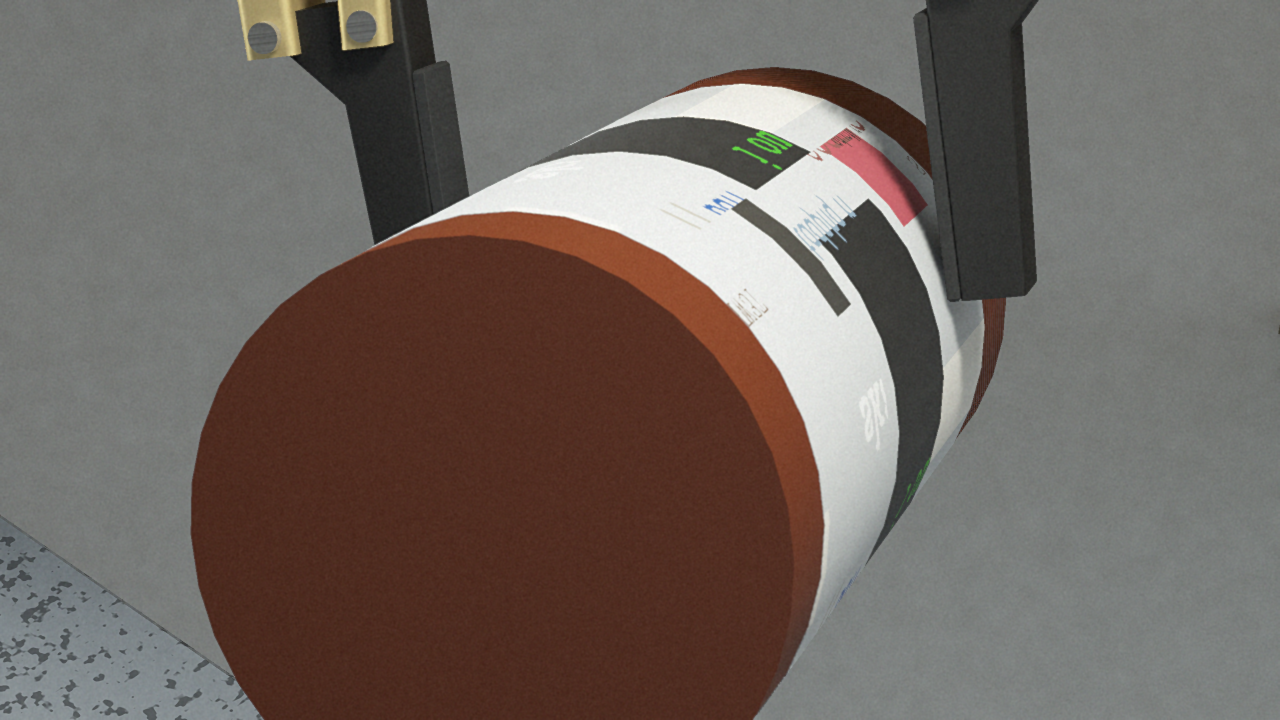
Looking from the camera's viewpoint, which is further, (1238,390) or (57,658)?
(1238,390)

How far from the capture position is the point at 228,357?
85.79 inches

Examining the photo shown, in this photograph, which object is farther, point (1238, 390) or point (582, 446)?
point (1238, 390)

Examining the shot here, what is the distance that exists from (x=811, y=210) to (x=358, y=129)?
0.079 m

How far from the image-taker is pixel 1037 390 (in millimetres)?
2157

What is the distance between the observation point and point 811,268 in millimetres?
369

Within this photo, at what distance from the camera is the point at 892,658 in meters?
1.957

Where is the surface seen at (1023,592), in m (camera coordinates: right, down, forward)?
(0.250, 0.152, 2.003)

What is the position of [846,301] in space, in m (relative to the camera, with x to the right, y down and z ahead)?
(0.025, -0.007, 0.373)

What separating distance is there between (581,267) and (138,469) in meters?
1.796

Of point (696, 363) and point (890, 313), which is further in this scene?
point (890, 313)

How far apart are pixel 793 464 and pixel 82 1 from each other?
2.261m

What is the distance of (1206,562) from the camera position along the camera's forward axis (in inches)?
79.75

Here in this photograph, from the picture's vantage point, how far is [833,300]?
0.369 meters

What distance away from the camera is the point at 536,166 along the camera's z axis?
38.5 cm

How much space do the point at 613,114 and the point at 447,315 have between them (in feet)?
6.830

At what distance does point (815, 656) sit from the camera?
1958 mm
